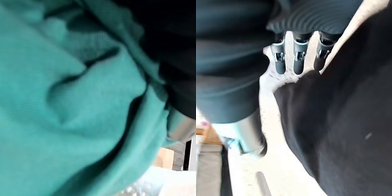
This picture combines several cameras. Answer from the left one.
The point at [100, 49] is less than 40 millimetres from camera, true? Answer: No.
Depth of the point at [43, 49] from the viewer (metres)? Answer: I'd estimate 0.064 metres.
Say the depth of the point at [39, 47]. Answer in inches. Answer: Approximately 2.5 inches.
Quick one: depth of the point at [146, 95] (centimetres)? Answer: 7.4 centimetres, roughly.
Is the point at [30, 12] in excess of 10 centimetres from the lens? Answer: No.
